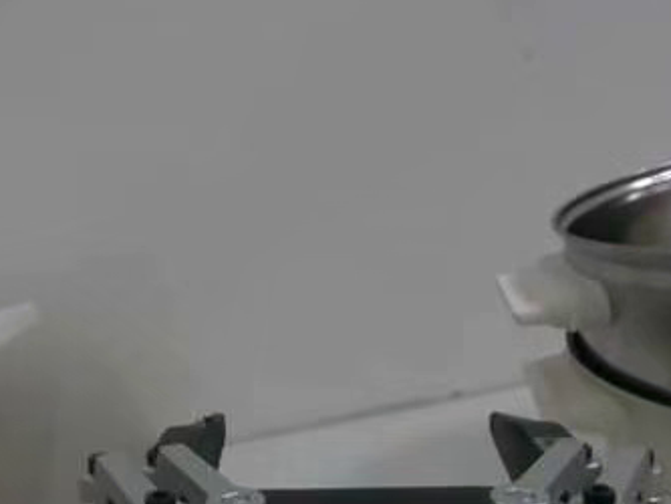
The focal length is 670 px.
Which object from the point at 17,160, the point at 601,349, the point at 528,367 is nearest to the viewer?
the point at 601,349

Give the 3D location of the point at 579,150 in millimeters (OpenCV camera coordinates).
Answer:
(236, -98, 655)

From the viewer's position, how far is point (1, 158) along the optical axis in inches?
27.30

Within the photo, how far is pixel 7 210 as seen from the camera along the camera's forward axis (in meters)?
0.703

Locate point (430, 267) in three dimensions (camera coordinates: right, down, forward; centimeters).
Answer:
(9.7, 1.6, 68.7)

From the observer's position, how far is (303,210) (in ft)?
2.244

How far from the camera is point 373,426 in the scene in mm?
688

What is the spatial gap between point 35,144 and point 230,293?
0.840 feet

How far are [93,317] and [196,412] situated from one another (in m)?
0.154

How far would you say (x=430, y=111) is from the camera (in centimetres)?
65.7

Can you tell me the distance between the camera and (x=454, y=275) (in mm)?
688

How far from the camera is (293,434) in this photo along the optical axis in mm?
716

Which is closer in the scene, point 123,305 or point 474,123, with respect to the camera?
point 474,123

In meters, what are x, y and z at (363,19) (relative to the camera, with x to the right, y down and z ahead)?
(0.026, -0.222, 0.645)

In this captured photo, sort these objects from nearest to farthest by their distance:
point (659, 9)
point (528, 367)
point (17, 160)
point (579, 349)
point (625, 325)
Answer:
1. point (625, 325)
2. point (579, 349)
3. point (528, 367)
4. point (659, 9)
5. point (17, 160)

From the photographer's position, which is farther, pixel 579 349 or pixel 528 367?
pixel 528 367

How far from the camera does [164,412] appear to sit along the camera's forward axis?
73.7cm

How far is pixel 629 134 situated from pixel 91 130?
0.536 metres

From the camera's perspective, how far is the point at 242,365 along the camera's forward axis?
2.367ft

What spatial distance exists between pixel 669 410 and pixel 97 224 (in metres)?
0.577

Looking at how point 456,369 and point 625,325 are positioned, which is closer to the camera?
point 625,325

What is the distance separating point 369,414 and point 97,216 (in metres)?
0.360

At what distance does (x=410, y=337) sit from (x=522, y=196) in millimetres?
184
